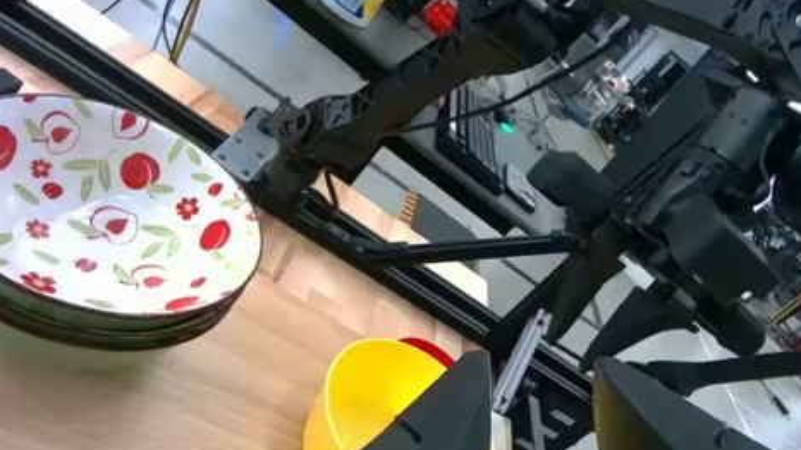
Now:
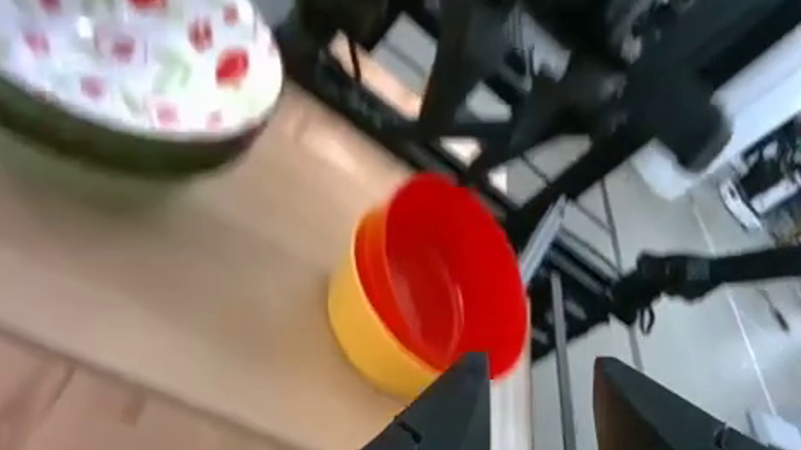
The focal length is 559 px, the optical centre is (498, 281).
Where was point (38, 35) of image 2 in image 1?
[40, 224]
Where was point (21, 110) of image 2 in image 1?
[18, 303]
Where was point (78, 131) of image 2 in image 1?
[69, 316]
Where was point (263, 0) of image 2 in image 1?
[251, 148]
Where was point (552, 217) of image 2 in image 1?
[533, 328]
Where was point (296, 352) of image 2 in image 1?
out of view
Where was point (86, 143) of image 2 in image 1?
[76, 326]
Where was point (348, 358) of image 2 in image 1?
out of view
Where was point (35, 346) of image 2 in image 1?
out of view
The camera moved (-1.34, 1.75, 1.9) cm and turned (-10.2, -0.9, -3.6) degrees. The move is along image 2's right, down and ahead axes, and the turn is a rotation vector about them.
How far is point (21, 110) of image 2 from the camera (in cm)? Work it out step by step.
Match in image 1: (18, 303)
Lens distortion: small
Without the rotation = (18, 303) rotated by (10.2, 0.9, 3.6) degrees = (29, 173)
Shift in y = 173 - 110 = 63 px
Pixels from centre = 173 - 281 = -108 px
Depth = (focal length * move down - pixels from centre * move ahead) / shift = (559 * 1.75 - (-108) * 1.9) / 63 = (978.25 - (-205.2)) / 63 = 1183.45 / 63 = 18.8 cm
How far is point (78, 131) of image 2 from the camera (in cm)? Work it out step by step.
Match in image 1: (69, 316)
Lens distortion: small
Without the rotation = (69, 316) rotated by (10.2, 0.9, 3.6) degrees = (81, 190)
Shift in y = 190 - 131 = 59 px
Pixels from centre = 190 - 281 = -91 px
Depth = (focal length * move down - pixels from centre * move ahead) / shift = (559 * 1.75 - (-91) * 1.9) / 59 = (978.25 - (-172.9)) / 59 = 1151.15 / 59 = 19.5 cm
